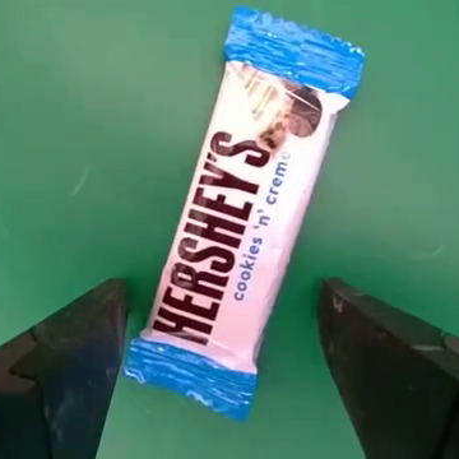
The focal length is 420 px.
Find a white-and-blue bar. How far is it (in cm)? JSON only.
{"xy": [245, 203], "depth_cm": 9.9}
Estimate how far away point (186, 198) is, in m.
0.101
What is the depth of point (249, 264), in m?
0.100
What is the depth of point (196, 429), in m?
0.109
